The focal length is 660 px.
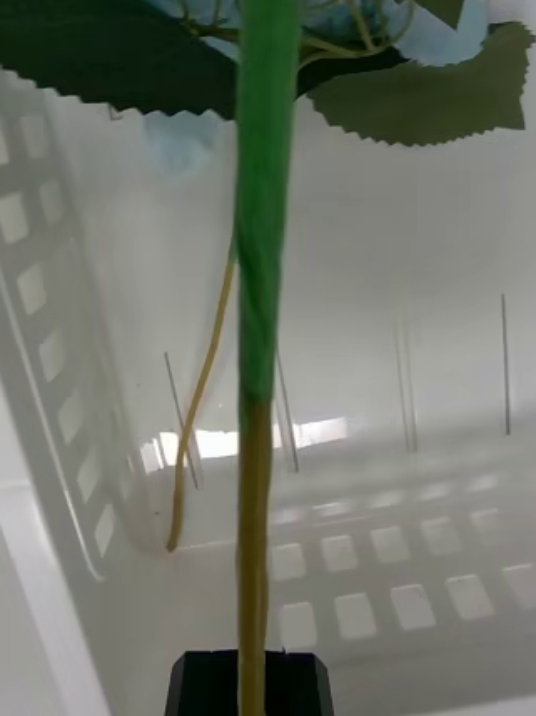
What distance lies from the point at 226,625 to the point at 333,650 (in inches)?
1.95

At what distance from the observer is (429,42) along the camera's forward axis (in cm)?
25.0

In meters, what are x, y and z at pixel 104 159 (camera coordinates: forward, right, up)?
(0.273, -0.069, 0.084)

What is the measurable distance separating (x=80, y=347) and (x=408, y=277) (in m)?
0.148

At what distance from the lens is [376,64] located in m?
0.257

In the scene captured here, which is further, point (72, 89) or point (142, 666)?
point (142, 666)

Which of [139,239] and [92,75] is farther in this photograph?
[139,239]

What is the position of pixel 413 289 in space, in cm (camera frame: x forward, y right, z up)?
(30.2, 6.6, 3.2)

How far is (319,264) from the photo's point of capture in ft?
0.968

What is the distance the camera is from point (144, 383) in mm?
310

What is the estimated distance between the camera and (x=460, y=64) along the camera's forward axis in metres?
0.263

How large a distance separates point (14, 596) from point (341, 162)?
284 mm

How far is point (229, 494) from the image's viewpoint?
0.334 m

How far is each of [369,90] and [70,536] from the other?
210mm

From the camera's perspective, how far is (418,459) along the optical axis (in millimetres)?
333

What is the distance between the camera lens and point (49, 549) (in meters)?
0.219

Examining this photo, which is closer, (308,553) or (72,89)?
(72,89)

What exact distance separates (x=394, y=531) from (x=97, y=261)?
194mm

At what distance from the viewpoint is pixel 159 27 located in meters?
0.183

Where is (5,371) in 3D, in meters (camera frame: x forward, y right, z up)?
(0.202, -0.082, -0.004)

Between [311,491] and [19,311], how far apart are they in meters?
0.180
